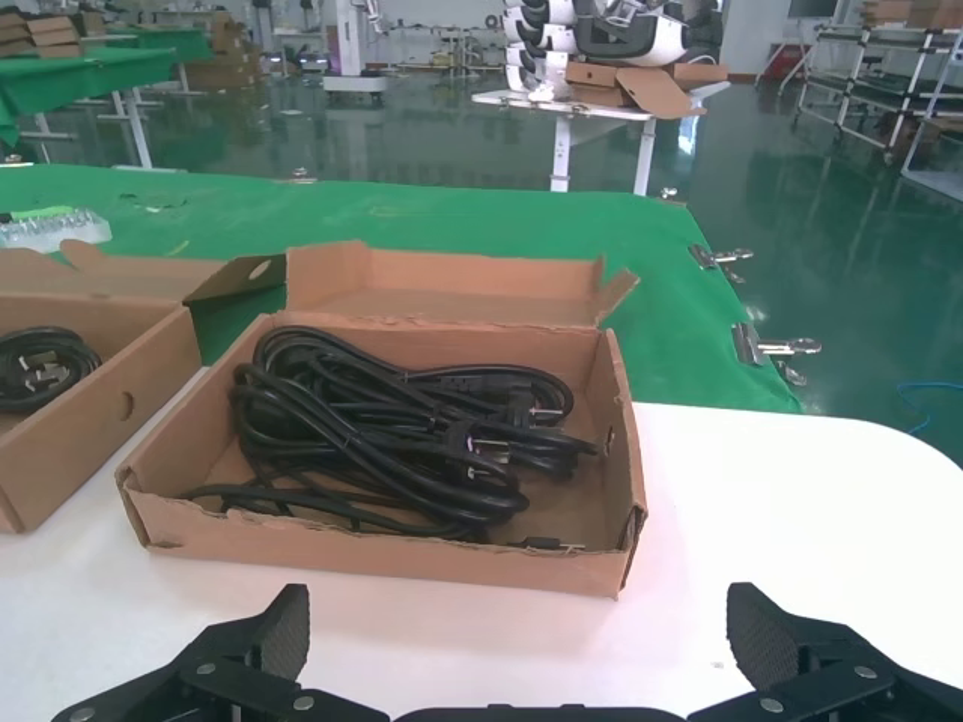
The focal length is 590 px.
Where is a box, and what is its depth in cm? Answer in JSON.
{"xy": [410, 331], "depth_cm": 41.2}
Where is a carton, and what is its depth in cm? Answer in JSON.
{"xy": [650, 89], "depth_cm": 158.6}
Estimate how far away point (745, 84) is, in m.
5.68
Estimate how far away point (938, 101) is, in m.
3.41
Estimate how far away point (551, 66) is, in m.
1.60
